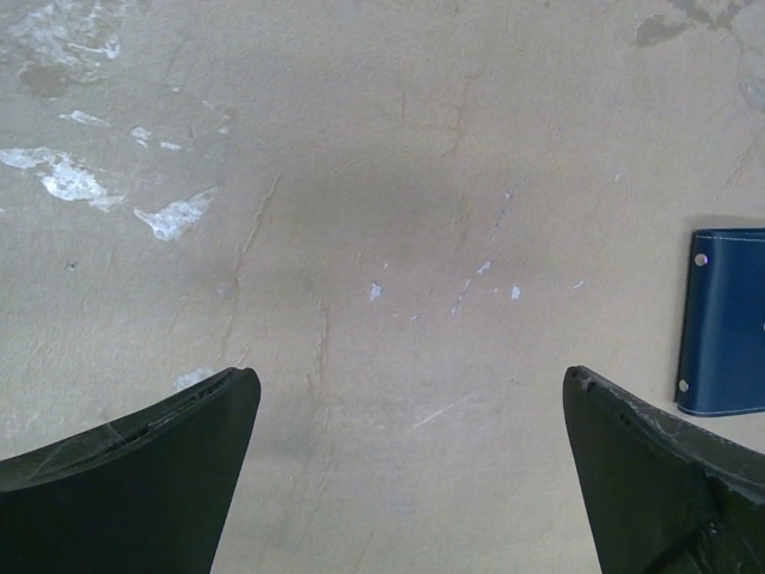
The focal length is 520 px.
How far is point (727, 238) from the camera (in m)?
0.276
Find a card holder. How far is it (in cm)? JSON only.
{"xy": [747, 321], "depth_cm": 28.7}
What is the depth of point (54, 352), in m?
0.195
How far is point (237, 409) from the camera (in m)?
0.132
